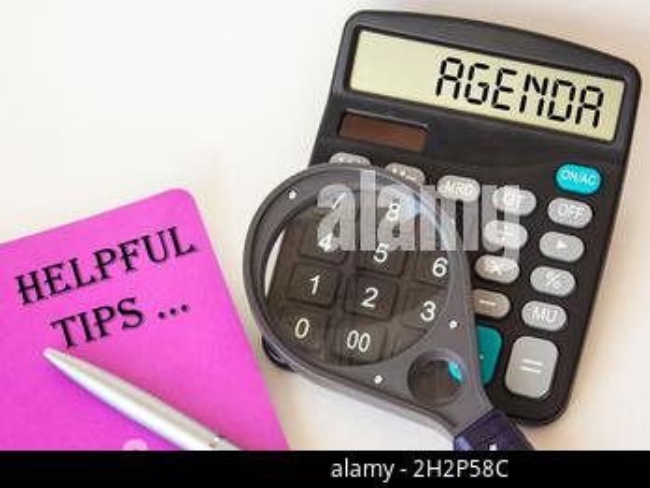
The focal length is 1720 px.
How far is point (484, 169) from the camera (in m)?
0.71
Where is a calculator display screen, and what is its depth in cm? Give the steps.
Position in the image: (486, 85)
Endpoints: (353, 60), (617, 111)
Span in the image = sqrt((617 - 353)^2 + (111 - 60)^2) = 269 px
Physical span: about 11.2 cm
Distance = focal length * physical span / span in the image = 1720 * 11.2 / 269 = 71.6 cm
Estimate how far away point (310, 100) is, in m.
0.74
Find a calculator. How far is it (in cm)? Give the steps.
Position in the image: (503, 154)
Endpoints: (424, 15), (566, 404)
Span in the image = sqrt((566 - 424)^2 + (404 - 15)^2) = 414 px
Physical span: about 17.1 cm
Distance = focal length * physical span / span in the image = 1720 * 17.1 / 414 = 71.0 cm
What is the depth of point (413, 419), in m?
0.67
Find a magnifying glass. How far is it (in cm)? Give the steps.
Position in the image: (372, 300)
Endpoints: (279, 187), (499, 449)
Span in the image = sqrt((499 - 279)^2 + (449 - 187)^2) = 342 px
Physical span: about 13.4 cm
Distance = focal length * physical span / span in the image = 1720 * 13.4 / 342 = 67.4 cm
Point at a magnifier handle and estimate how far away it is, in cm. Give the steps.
Position in the image: (492, 434)
Endpoints: (456, 436), (523, 434)
Span in the image = sqrt((523 - 456)^2 + (436 - 434)^2) = 67 px
Physical span: about 2.5 cm
Distance = focal length * physical span / span in the image = 1720 * 2.5 / 67 = 64.2 cm
